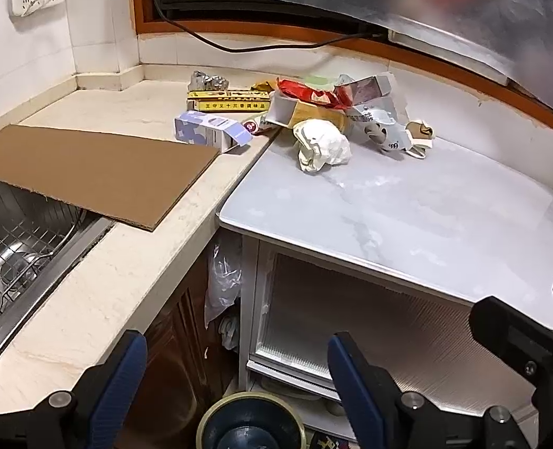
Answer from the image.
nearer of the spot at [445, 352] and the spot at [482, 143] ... The spot at [445, 352].
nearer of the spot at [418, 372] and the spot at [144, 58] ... The spot at [418, 372].
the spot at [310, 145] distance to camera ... 0.392 m.
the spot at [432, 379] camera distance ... 0.414 m.
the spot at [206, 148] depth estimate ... 0.412 m.
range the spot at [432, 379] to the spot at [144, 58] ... 0.874 m.
